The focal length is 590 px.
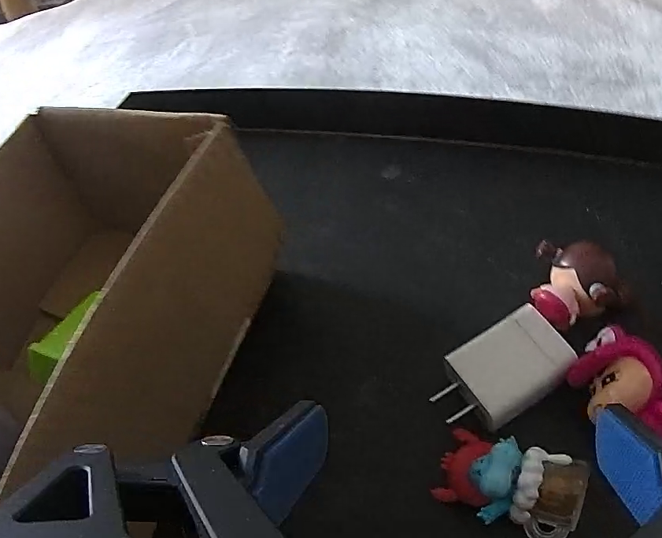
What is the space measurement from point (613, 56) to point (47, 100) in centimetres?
52.9

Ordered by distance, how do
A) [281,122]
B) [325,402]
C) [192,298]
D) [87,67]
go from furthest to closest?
[87,67], [281,122], [325,402], [192,298]

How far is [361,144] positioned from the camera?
35.6cm

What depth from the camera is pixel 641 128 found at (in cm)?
28.2

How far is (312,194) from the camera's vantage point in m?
0.338

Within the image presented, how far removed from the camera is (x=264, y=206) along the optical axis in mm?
264

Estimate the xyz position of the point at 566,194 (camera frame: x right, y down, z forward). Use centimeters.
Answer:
(12.5, -4.1, 29.5)

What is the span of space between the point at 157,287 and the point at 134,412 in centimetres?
4.6

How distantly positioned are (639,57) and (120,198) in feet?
1.221

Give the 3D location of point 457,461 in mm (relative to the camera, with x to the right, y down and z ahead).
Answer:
(46, 74, 212)

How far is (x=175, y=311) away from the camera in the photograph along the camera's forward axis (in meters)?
0.219

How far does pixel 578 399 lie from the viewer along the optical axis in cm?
22.4

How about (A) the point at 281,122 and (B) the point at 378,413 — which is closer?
(B) the point at 378,413

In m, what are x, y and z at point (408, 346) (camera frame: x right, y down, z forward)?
(0.035, 0.035, 0.261)

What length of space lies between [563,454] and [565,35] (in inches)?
13.54

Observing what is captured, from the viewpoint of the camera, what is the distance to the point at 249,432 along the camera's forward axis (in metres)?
0.252

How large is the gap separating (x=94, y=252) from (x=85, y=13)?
53.3cm

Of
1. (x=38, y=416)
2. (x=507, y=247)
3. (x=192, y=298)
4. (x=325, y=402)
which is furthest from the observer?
(x=507, y=247)

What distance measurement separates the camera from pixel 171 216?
8.39 inches

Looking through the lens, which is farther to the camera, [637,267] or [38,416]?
[637,267]

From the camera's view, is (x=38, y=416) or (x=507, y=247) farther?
(x=507, y=247)

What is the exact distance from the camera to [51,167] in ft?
1.030

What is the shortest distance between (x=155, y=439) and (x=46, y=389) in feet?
0.173
